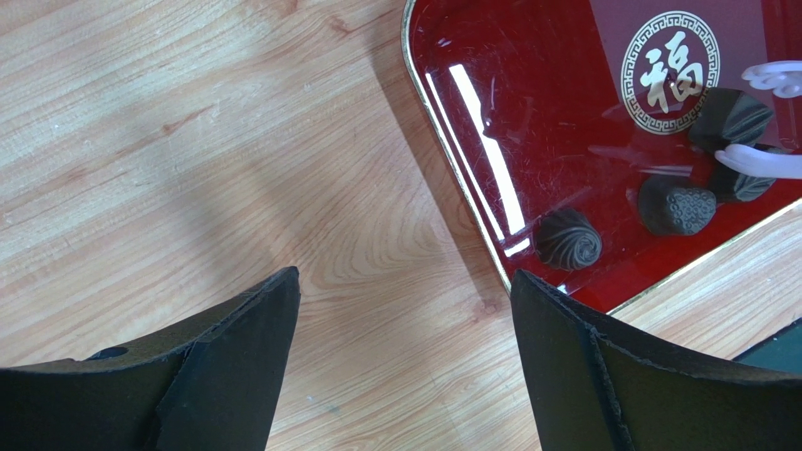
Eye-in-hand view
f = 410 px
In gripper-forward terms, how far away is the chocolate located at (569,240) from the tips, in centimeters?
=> 3.2 cm along the approach axis.
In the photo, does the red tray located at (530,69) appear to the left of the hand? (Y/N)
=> N
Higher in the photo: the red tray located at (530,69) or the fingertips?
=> The red tray located at (530,69) is higher in the photo.
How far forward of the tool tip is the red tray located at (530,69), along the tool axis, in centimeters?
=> Roughly 8.5 cm.
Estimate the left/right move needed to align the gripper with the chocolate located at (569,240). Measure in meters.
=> About 0.073 m to the right, I think.
